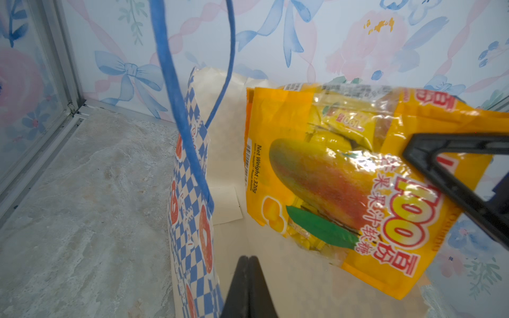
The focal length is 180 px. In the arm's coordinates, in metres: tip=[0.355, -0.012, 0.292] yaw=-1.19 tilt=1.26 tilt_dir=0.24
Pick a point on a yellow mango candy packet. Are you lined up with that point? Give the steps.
Yellow mango candy packet: pixel (344, 179)
Where the gripper would land if it went straight down: (177, 314)
Offset right in the picture ~ 0.057 m
Offset up in the picture ~ 0.047 m
Picture right, in the arm's axes = (cos(yaw), sin(yaw)) = (cos(-1.19), sin(-1.19)) = (0.372, -0.928)
Picture up, in the arm's axes = (-sin(yaw), cos(yaw)) = (0.928, 0.372)
Move = offset right * picture right + offset up * picture up = 0.057 * (0.372, -0.928) + 0.047 * (0.928, 0.372) = (0.065, -0.035) m
Target = tip + move = (0.355, -0.012) + (0.065, -0.035) = (0.420, -0.047) m
Distance to move = sqrt(0.065**2 + (-0.035)**2) = 0.074 m
Lined up (within 0.02 m)? 0.074 >= 0.02, so no
